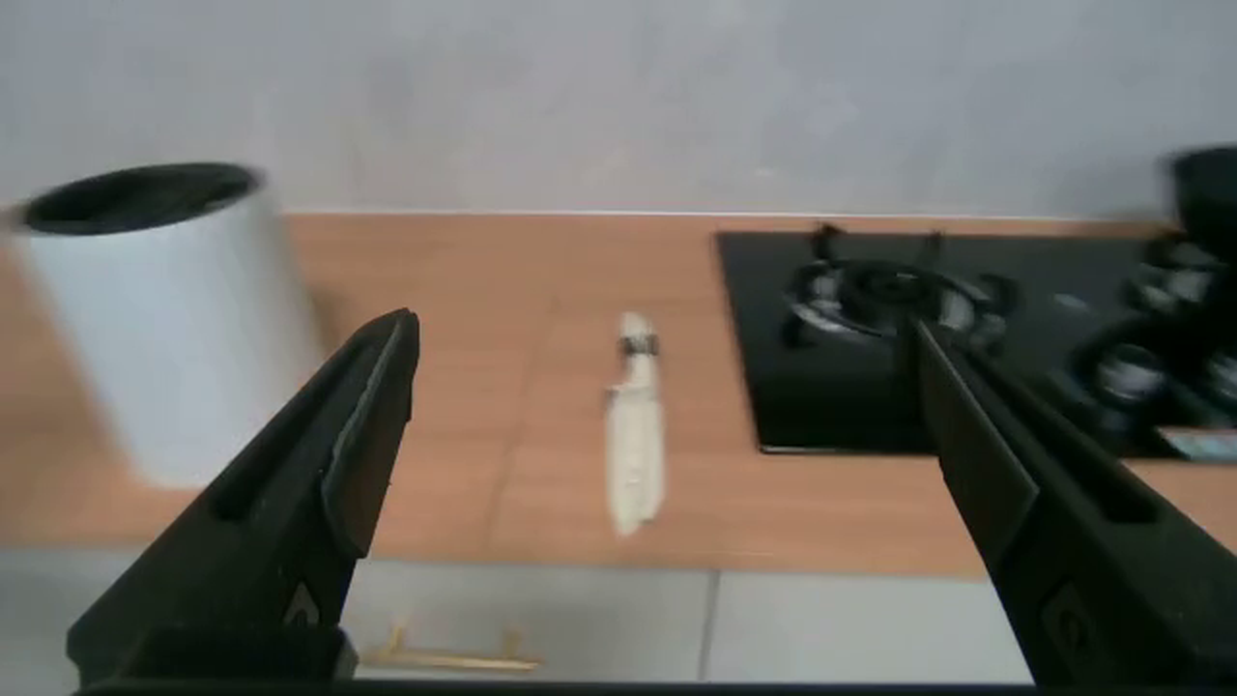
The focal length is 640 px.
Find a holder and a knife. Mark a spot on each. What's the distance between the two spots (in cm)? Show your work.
Holder: at (172, 312), depth ~ 39.3 cm
Knife: at (634, 449), depth ~ 49.6 cm
Gap across the image ~ 30.9 cm
Depth gap = 49.6 - 39.3 = 10.3 cm
Distance = sqrt(gap across the image**2 + depth gap**2) = sqrt(30.9**2 + 10.3**2) = 32.6 cm
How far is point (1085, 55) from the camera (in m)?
0.801
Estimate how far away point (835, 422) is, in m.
0.541
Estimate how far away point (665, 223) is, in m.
0.892
